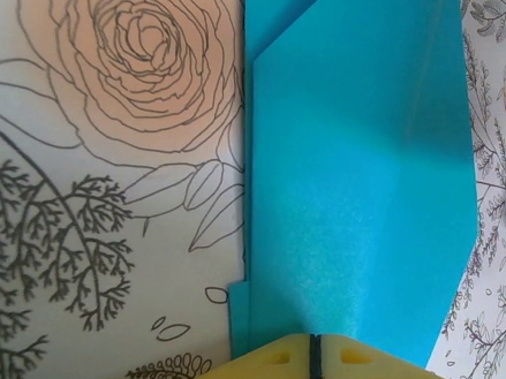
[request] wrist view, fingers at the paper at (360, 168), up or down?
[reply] In the camera picture, the jaws need to travel toward the paper at (360, 168) by going up.
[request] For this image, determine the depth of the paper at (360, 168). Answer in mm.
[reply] The camera's distance to the paper at (360, 168) comes out to 102 millimeters.
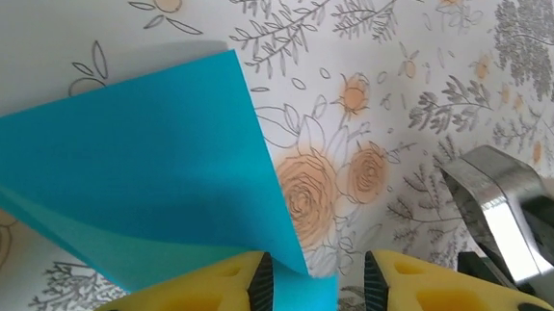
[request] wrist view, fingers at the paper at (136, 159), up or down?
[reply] In the camera picture, the jaws need to travel toward the paper at (136, 159) by going up.
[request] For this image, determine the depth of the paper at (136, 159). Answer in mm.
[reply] The camera's distance to the paper at (136, 159) comes out to 104 millimeters.
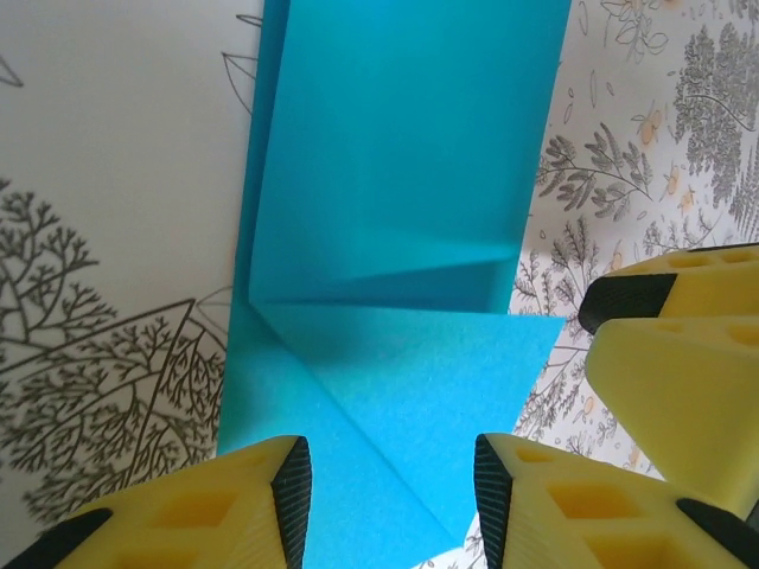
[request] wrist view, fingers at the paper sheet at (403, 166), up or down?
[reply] In the camera picture, the jaws need to travel toward the paper sheet at (403, 166) by going up.
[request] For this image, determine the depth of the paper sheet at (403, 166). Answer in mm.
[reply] The camera's distance to the paper sheet at (403, 166) comes out to 116 millimeters.
